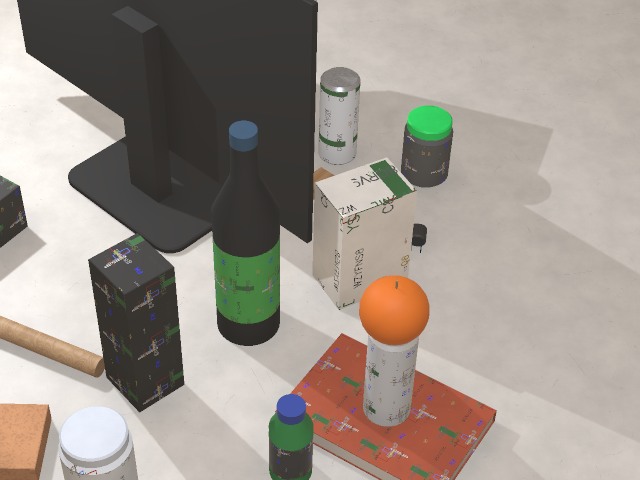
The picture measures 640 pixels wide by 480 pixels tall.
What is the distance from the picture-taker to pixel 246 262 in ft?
4.50

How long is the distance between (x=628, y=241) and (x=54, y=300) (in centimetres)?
73.9

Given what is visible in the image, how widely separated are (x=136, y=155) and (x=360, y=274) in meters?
0.34

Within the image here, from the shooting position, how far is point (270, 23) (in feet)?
4.28

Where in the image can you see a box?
(138, 320)

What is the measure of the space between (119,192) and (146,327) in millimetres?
373

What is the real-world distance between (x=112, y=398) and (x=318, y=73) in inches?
26.11

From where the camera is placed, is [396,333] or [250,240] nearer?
[396,333]

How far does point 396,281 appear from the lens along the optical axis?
1.23 meters

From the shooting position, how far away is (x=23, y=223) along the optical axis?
1.60 meters

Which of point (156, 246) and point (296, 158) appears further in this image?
point (156, 246)

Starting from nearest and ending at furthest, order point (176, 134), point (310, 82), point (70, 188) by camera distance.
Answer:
point (310, 82), point (176, 134), point (70, 188)

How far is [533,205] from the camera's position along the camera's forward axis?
1658 mm

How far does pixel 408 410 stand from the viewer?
1.36 m

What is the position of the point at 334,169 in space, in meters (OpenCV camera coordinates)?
(0.020, -0.097, 1.702)

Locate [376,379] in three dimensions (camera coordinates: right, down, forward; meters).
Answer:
(0.060, 0.148, 1.311)

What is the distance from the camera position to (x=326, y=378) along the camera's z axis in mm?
1411

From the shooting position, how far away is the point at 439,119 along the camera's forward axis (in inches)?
64.09
